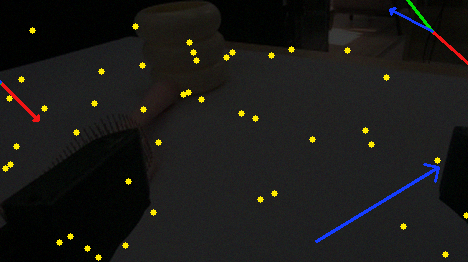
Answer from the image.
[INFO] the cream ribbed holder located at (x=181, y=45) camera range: 345 mm
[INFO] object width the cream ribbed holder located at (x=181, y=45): 99 mm
